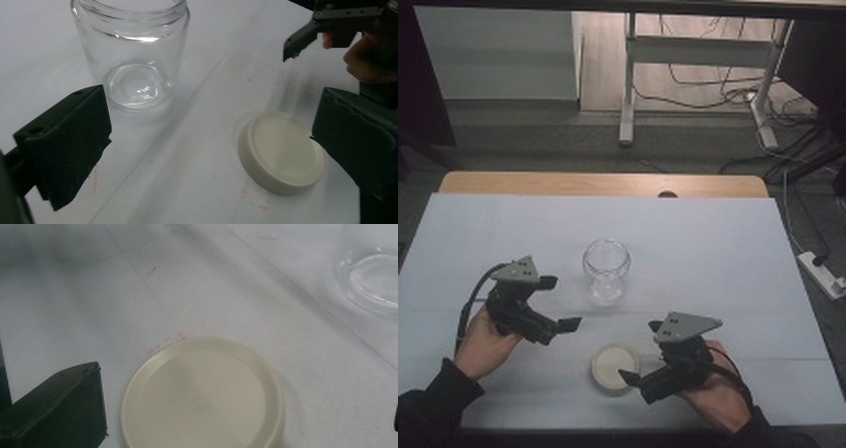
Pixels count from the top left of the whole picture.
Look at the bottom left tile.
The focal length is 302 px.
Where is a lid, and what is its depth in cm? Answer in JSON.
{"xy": [202, 414], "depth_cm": 14.4}
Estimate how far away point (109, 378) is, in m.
0.18
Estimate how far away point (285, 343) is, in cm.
19.1
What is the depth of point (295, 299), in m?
0.21
